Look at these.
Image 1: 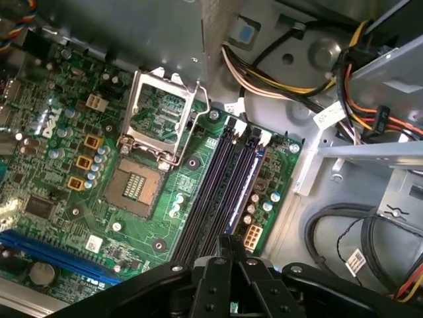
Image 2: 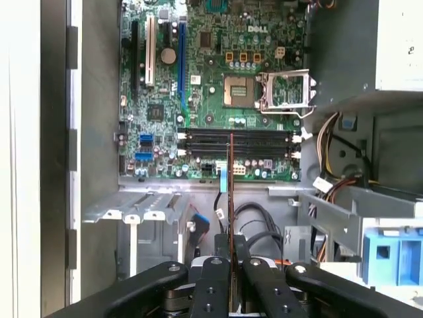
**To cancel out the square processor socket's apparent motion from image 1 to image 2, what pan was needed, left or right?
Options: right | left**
right

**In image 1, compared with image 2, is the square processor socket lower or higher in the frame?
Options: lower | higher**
lower

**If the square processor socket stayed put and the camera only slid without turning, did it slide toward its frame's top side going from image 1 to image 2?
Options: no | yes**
no

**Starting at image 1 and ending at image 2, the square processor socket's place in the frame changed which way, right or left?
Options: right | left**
right

